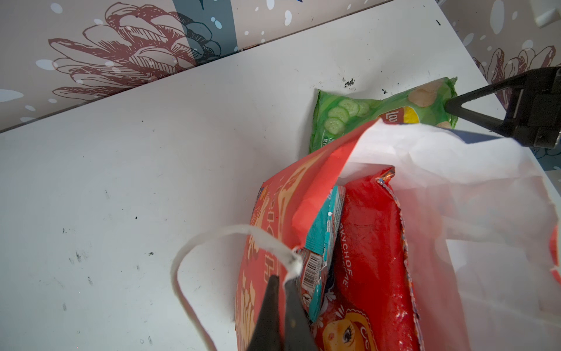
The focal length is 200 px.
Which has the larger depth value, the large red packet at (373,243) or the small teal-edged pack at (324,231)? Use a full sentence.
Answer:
Given the large red packet at (373,243) and the small teal-edged pack at (324,231), the farther one from the lens is the small teal-edged pack.
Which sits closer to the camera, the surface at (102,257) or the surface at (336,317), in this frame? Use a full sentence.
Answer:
Comparing how far the surface at (102,257) and the surface at (336,317) are from the camera, the nearer is the surface at (336,317).
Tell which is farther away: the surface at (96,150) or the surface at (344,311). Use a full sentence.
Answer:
Of the surface at (96,150) and the surface at (344,311), the more distant from the viewpoint is the surface at (96,150).
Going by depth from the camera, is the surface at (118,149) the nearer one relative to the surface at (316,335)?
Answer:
No.
